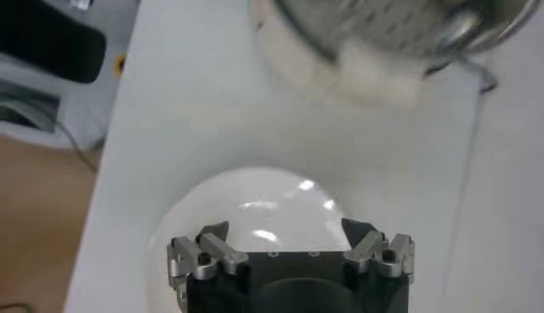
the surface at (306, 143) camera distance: 44 cm
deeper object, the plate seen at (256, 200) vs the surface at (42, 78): The surface at (42, 78)
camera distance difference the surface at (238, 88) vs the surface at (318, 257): 26 cm
